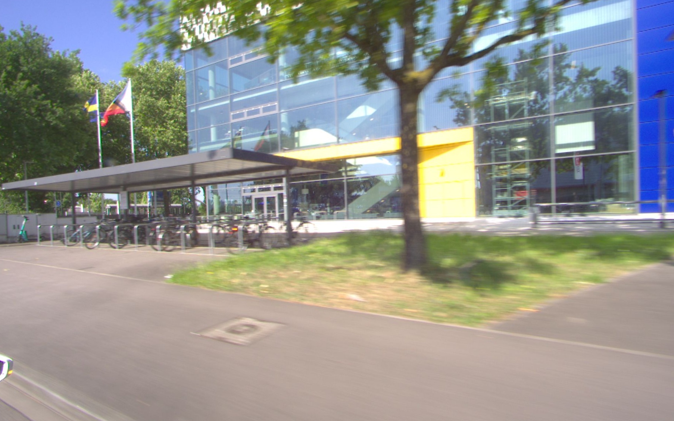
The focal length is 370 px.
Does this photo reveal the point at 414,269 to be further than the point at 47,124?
No

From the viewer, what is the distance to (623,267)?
21.6 feet

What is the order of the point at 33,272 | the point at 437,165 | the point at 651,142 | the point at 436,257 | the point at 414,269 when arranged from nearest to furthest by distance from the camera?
the point at 414,269
the point at 436,257
the point at 33,272
the point at 651,142
the point at 437,165

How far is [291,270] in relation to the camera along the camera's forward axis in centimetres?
773

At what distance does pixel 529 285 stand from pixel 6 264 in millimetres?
12880

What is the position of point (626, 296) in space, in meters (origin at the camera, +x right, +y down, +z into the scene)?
(3.86, 1.10, 4.86)

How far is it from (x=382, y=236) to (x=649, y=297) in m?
7.29

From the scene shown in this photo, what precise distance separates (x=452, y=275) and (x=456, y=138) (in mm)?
16988

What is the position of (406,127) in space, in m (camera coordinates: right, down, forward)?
(1.28, -1.45, 6.72)

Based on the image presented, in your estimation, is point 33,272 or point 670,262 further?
point 33,272

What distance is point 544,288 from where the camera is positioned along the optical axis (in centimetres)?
538

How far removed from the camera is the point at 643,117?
17.4m

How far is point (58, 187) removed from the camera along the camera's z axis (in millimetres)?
16021

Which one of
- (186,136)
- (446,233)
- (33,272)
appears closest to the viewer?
(33,272)

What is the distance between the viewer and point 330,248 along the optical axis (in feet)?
32.1

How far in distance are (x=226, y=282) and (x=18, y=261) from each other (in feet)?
27.2

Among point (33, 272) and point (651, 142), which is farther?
point (651, 142)

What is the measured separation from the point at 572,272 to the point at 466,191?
15.7 metres

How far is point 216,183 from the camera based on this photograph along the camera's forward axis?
1615 cm

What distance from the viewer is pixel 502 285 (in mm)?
5816

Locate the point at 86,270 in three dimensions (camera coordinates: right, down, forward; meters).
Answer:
(-5.96, 1.38, 8.72)

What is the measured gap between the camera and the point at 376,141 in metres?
24.2

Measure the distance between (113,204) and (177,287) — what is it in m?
79.7
